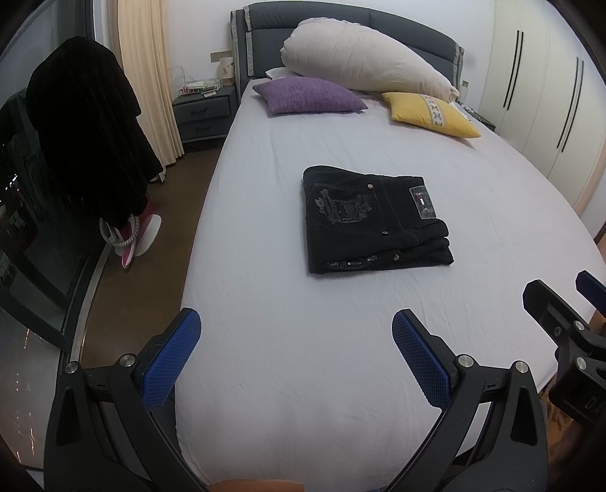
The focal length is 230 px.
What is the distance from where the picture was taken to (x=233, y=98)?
4.716 feet

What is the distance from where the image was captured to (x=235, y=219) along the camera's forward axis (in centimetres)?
35.6

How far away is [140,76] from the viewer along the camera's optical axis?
91.5cm

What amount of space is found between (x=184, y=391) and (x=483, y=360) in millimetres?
341

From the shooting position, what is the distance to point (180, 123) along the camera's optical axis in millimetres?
1432

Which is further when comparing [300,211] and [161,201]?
[161,201]

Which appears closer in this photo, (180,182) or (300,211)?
(300,211)

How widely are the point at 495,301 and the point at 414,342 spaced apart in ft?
0.932

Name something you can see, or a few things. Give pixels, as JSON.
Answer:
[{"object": "bed", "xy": [303, 341]}]

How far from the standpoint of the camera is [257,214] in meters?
0.362

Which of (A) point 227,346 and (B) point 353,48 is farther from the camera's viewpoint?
(B) point 353,48

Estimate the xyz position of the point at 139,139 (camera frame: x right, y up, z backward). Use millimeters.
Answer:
(-711, 486, -809)

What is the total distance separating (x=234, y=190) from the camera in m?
0.411

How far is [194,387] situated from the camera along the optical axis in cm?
19.2

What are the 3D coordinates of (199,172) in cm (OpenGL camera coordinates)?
(-67.6, 51.5, -147.2)

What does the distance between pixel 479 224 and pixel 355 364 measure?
0.366m

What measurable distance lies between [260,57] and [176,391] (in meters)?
1.951

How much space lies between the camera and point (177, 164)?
1593mm
